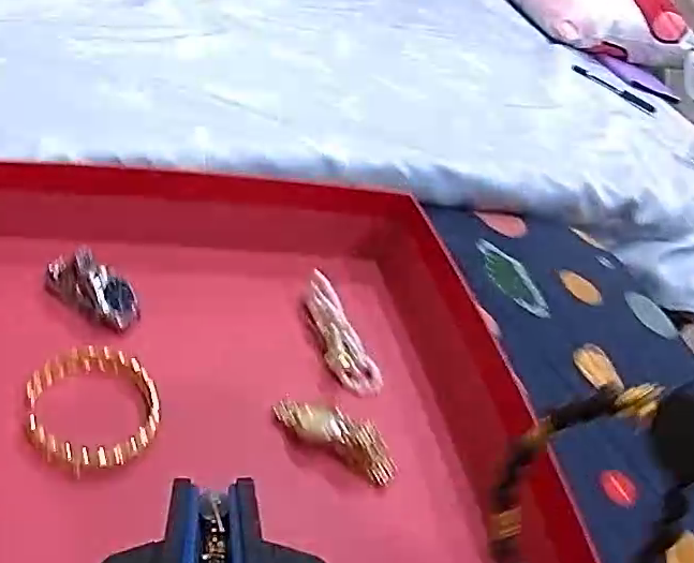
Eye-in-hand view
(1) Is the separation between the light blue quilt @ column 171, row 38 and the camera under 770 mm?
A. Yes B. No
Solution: A.
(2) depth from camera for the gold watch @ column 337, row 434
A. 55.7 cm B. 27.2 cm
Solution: B.
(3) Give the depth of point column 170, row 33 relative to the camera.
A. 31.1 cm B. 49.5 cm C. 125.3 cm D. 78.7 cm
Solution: B.
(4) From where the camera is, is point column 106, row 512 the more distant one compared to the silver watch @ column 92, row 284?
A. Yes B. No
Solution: B.
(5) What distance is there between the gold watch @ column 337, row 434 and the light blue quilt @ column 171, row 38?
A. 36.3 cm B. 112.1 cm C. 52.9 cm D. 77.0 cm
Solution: A.
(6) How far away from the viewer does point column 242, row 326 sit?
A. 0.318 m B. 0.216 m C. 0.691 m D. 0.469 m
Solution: A.
